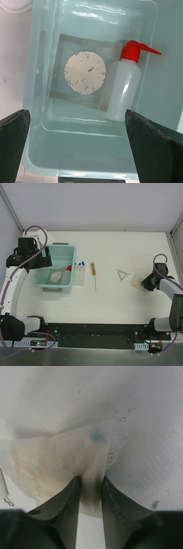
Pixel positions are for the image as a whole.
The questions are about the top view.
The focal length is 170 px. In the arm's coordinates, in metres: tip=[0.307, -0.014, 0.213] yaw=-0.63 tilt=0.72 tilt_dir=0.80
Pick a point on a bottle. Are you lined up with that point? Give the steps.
Bottle: at (122, 91)
Where the gripper would land if lowered straight down: (66, 87)
Error right in the picture ≈ 0.099 m
Error up in the picture ≈ -0.003 m
Picture right, in the arm's axes = (cos(yaw), sin(yaw)) = (cos(-0.63), sin(-0.63)) = (0.808, -0.589)
Picture up, in the arm's axes = (-sin(yaw), cos(yaw)) = (0.589, 0.808)
Move = error right · picture right + error up · picture up = 0.099 · (0.808, -0.589) + (-0.003) · (0.589, 0.808) = (0.078, -0.061) m
New position = tip + move = (0.307, -0.014) + (0.078, -0.061) = (0.385, -0.075) m
Length of the move = √(0.078² + (-0.061)²) = 0.099 m
Lined up (within 0.02 m)? 0.099 ≥ 0.02, so no
